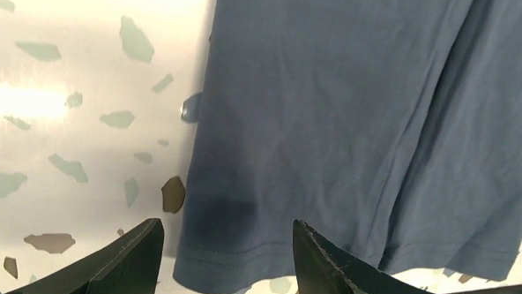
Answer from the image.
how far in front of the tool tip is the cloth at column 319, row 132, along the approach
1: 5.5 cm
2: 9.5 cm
1: 5.5 cm
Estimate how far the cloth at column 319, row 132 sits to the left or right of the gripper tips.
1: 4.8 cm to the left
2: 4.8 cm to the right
2: 4.8 cm to the right
